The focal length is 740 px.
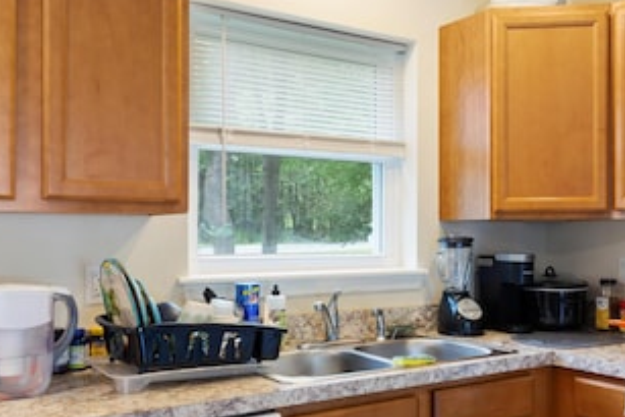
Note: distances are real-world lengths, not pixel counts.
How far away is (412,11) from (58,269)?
1.62 meters

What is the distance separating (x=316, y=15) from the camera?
8.89 feet

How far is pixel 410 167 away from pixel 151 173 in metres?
1.18

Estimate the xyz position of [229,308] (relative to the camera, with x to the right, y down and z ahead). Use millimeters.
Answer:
(-232, 288, 2182)

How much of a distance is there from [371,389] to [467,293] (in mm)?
913

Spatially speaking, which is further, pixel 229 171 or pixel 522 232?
pixel 522 232

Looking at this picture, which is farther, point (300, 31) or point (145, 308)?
point (300, 31)

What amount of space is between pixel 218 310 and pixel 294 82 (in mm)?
975

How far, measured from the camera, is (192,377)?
1.96 m

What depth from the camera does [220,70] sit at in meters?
2.59

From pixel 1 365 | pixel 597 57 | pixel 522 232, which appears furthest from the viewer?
pixel 522 232

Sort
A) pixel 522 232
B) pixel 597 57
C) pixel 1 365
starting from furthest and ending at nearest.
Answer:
pixel 522 232
pixel 597 57
pixel 1 365

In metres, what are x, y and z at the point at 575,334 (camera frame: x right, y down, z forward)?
(0.99, 0.48, 2.67)

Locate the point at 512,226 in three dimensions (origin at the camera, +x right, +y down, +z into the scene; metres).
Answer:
(0.87, 0.08, 3.12)

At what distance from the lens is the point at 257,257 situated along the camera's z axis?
8.69 ft

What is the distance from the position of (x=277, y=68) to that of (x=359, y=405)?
1.30 m

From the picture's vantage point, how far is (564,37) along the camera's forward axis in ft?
8.52

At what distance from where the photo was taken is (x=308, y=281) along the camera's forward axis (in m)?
2.61

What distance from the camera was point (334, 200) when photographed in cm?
285

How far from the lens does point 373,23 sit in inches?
111

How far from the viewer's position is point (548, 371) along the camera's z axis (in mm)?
2317

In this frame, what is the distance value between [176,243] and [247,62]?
69 centimetres

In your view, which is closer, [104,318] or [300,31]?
[104,318]
